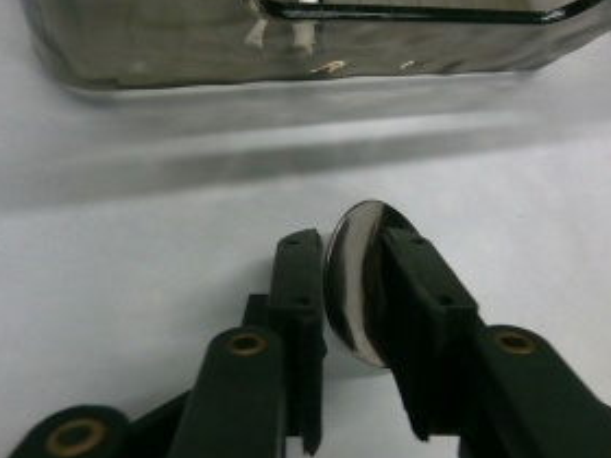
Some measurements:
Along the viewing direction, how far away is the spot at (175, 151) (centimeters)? about 10.9 cm
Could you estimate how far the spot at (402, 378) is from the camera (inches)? about 3.2 in
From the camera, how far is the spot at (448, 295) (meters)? about 0.074 m
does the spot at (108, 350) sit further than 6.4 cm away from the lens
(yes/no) yes
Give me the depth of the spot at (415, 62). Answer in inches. about 4.9 in
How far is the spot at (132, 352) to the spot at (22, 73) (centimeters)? about 6.3 cm
